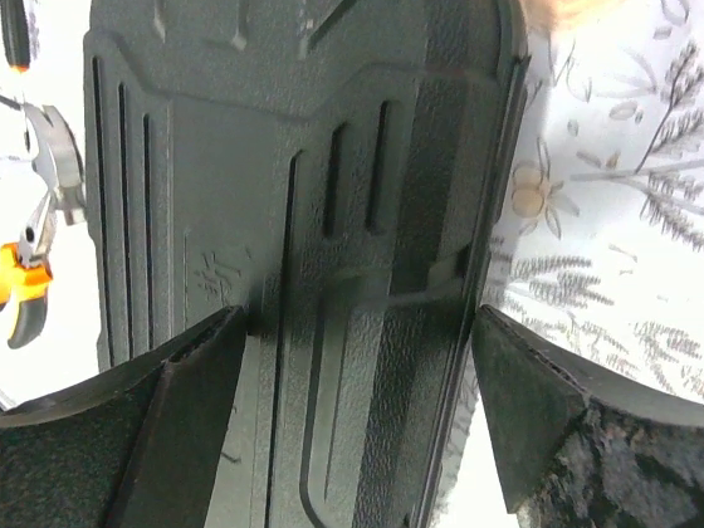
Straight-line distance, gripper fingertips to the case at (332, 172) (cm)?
4.9

